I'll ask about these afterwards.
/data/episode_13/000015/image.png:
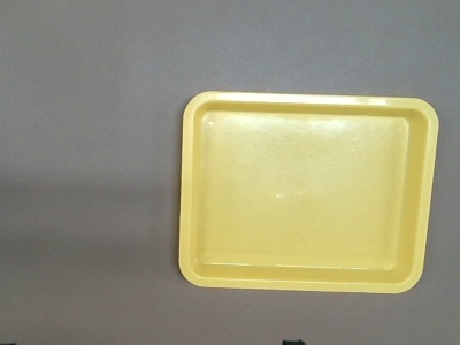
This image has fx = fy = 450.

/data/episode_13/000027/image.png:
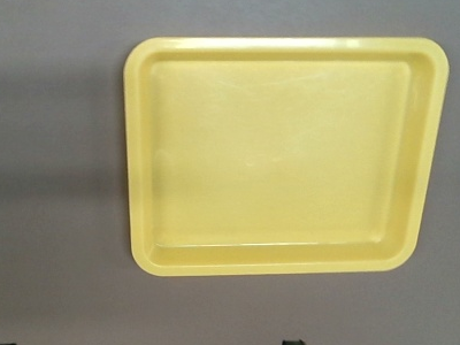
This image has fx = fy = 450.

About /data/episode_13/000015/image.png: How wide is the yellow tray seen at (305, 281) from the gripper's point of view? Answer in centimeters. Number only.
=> 33.5
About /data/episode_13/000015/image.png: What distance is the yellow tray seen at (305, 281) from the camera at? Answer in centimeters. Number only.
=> 61.2
